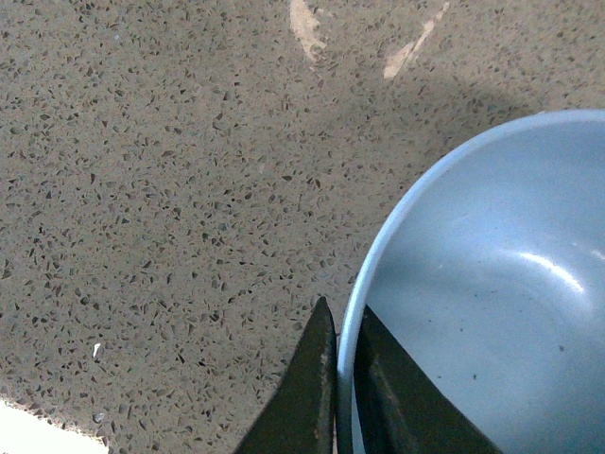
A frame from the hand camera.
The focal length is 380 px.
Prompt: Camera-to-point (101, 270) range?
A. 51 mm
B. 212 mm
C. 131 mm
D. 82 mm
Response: C. 131 mm

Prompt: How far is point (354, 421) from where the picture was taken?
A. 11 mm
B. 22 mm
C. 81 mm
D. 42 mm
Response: C. 81 mm

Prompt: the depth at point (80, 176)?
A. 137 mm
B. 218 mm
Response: A. 137 mm

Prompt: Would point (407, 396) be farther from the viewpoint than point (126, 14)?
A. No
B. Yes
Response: A. No

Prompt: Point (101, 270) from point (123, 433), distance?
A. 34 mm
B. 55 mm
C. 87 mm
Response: B. 55 mm

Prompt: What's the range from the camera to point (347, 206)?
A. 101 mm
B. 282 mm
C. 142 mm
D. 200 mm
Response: C. 142 mm

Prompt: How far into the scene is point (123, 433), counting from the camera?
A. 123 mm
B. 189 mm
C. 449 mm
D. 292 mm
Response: A. 123 mm

